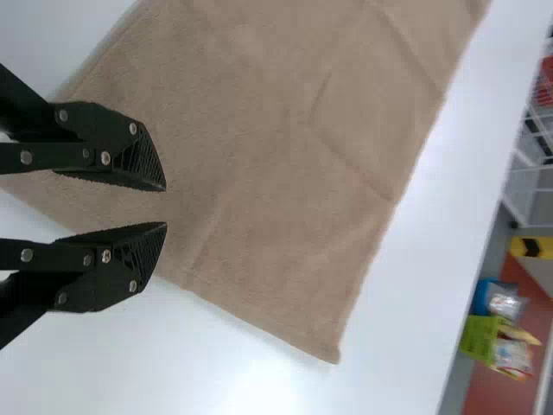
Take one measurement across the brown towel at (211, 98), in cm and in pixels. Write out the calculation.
Actual size ≈ 34.5 cm
Edges: (99, 51), (407, 180)
Size in the image = √((407 - 99)² + (180 - 51)²) = 334 px
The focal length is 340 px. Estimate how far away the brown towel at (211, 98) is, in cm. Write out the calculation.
Distance = focal length × actual size / size in the image = 340 × 34.5 / 334 = 35.1 cm
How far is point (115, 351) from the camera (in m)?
0.251
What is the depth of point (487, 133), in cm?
53.3
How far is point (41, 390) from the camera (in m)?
0.227
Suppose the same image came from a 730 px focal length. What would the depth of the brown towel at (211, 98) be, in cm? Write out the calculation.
Distance = focal length × actual size / size in the image = 730 × 34.5 / 334 = 75.4 cm
